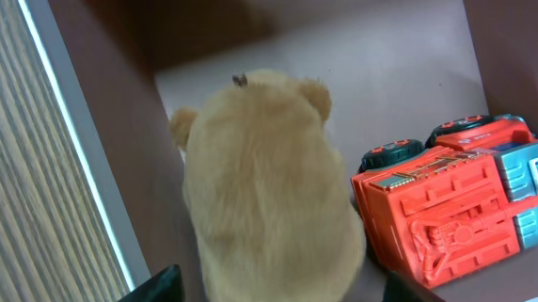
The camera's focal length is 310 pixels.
finger-to-red toy truck gap (cm): 7.2
